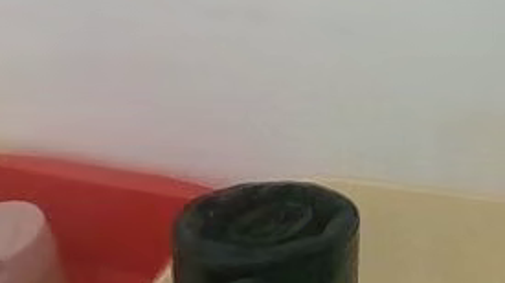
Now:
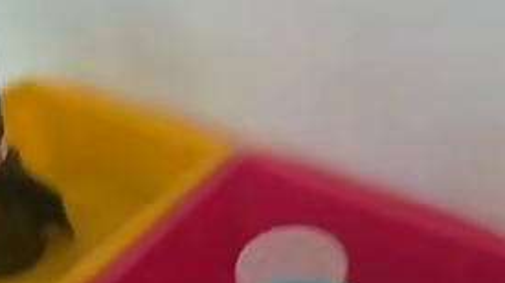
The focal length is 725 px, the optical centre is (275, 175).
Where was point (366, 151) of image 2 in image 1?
[94, 134]
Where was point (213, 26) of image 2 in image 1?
out of view
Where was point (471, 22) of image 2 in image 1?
out of view
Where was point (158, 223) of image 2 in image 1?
out of view
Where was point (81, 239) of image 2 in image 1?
out of view
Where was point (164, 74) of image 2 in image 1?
out of view
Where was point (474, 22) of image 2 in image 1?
out of view
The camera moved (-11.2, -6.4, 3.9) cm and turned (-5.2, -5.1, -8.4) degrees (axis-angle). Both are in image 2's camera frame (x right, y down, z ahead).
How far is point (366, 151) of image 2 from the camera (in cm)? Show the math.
Match in image 1: (94, 134)
Lens distortion: small
Corrected for the turn = (94, 134) rotated by (5.2, 5.1, 8.4) degrees = (172, 48)
Parallax in x = 172 - 366 = -194 px
Pixels from centre = 172 - 275 = -103 px
Depth = (focal length * move right - pixels from centre * move ahead) / parallax = (725 * (-11.2) - (-103) * 3.9) / (-194) = (-8120 - (-401.7)) / (-194) = -7718.3 / (-194) = 39.8 cm
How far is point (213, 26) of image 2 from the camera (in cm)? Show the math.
Match in image 1: out of view, so can't triangulate
Depth by eye ~ 40.6 cm
